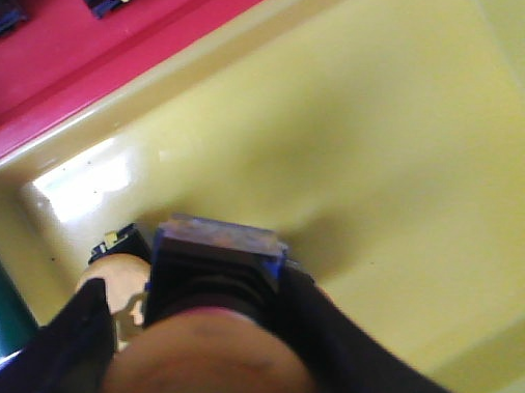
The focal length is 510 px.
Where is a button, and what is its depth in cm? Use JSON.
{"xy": [214, 380], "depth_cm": 7.7}
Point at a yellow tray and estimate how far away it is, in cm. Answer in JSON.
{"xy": [359, 146], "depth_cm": 29.2}
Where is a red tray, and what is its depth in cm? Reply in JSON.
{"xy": [49, 75], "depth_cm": 28.4}
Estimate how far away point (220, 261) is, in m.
0.114
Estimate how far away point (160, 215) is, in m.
0.292
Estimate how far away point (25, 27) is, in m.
0.282
